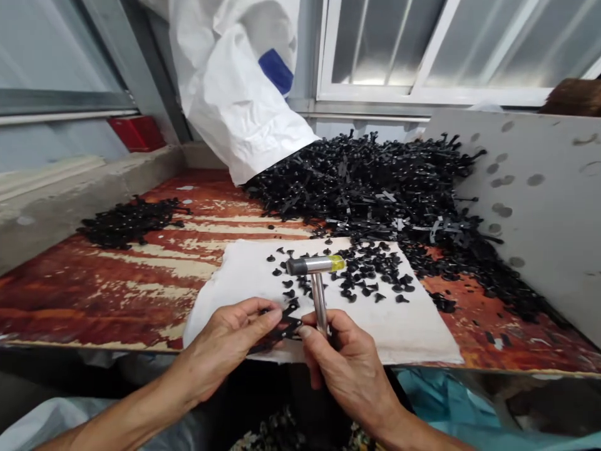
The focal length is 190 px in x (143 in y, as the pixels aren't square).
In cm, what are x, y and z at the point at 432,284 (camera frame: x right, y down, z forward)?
(23.4, 13.9, 34.6)

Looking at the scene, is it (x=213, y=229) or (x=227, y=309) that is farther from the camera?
(x=213, y=229)

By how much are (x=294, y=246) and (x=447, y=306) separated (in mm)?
282

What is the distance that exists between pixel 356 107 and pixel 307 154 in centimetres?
45.4

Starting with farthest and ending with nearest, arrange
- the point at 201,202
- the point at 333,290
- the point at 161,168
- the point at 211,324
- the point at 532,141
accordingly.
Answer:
the point at 161,168
the point at 201,202
the point at 532,141
the point at 333,290
the point at 211,324

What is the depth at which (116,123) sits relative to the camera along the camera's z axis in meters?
0.630

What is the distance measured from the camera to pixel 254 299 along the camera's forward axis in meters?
0.233

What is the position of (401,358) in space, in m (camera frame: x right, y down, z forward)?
(0.124, 0.218, 0.239)

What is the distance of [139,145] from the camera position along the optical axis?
2.192ft

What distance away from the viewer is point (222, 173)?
80.9 cm

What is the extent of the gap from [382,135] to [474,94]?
11.94 inches

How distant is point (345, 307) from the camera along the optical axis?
11.27 inches

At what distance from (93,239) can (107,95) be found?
1.932 feet

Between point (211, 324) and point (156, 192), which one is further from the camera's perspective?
point (156, 192)

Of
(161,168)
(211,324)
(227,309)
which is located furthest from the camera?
(161,168)

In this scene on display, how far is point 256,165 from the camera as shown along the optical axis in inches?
18.77

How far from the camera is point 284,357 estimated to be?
23.7cm

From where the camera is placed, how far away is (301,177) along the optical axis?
503mm

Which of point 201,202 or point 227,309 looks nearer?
point 227,309

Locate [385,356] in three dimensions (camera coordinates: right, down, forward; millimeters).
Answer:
(105, 215, 241)

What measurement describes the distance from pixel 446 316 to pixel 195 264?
439mm

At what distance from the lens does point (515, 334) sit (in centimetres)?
27.6

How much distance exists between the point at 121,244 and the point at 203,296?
0.892 ft
